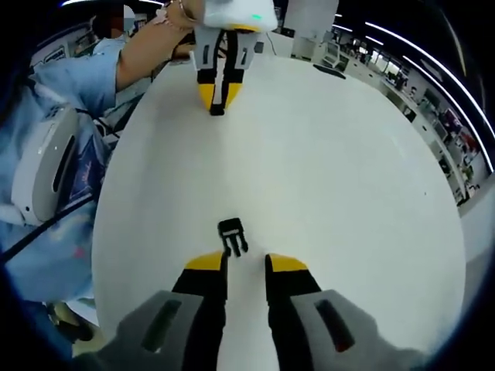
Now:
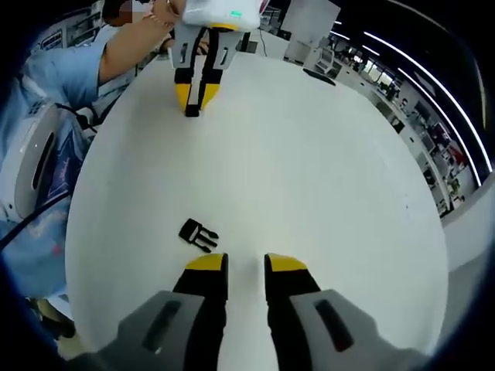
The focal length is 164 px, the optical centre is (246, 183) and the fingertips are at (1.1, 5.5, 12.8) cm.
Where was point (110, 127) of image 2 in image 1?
[135, 129]
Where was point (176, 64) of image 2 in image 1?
[199, 65]
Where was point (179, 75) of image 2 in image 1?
[202, 76]
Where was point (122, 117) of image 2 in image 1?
[146, 120]
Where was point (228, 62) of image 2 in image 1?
[248, 61]
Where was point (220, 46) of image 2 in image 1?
[240, 47]
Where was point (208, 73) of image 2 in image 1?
[229, 74]
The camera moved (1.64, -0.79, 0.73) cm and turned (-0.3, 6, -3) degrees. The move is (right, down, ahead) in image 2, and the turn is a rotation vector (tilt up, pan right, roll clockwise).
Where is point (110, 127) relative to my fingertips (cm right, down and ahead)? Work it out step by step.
Match in image 1: (135, 129)
Lens distortion: too large to triangulate
Estimated depth ≈ 17.0 cm
Right of the camera ≈ -20.2 cm
Down from the camera ≈ -8.4 cm
From the fingertips = (right, down, depth) - fingertips = (-20.2, -8.4, 17.0) - (1.1, 5.5, 12.8) = (-21.3, -13.9, 4.2) cm
Would the fingertips close on that exact spot? no
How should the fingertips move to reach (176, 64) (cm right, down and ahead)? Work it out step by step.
Match in image 1: (199, 65)
Lens distortion: too large to triangulate
Estimated depth ≈ 14.6 cm
Right of the camera ≈ -8.5 cm
Down from the camera ≈ -14.5 cm
From the fingertips = (right, down, depth) - fingertips = (-8.5, -14.5, 14.6) - (1.1, 5.5, 12.8) = (-9.6, -20.0, 1.8) cm
Would the fingertips close on that exact spot? no
